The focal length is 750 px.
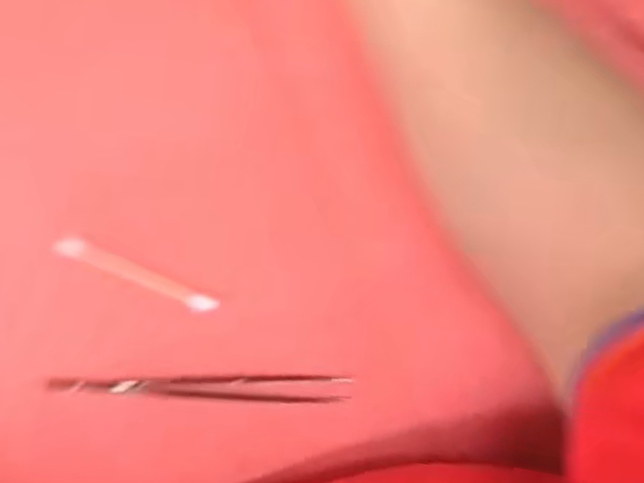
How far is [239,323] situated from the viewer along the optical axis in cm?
33.1

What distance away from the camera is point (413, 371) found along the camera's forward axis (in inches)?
13.08

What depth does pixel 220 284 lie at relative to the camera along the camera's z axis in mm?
328

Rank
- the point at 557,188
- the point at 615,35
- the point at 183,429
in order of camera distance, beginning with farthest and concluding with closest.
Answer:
the point at 183,429, the point at 615,35, the point at 557,188

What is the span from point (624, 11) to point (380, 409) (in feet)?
0.643

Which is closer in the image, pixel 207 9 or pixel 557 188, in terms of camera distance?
pixel 557 188

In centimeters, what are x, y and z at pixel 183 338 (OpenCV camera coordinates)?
(-6.0, 4.2, 32.8)

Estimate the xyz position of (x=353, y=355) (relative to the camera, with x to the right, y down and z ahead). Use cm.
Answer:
(1.4, 5.0, 33.6)

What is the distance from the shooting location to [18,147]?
0.328 metres

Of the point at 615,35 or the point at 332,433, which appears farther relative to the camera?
the point at 332,433

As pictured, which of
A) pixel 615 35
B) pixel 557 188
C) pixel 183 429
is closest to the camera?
pixel 557 188

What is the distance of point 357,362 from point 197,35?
0.521ft

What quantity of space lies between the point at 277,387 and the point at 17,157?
0.154 metres

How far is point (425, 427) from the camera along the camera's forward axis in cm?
33.3

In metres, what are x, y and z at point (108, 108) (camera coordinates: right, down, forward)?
(-0.094, -0.058, 0.325)

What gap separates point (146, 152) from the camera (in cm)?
32.5

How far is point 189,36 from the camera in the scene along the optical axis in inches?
12.56

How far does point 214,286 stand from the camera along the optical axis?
0.328 meters

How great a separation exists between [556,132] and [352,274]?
108mm

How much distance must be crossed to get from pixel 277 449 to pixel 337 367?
0.148 feet

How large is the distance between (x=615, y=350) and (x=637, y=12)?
14.4 cm

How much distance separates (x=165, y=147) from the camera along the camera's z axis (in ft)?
1.067
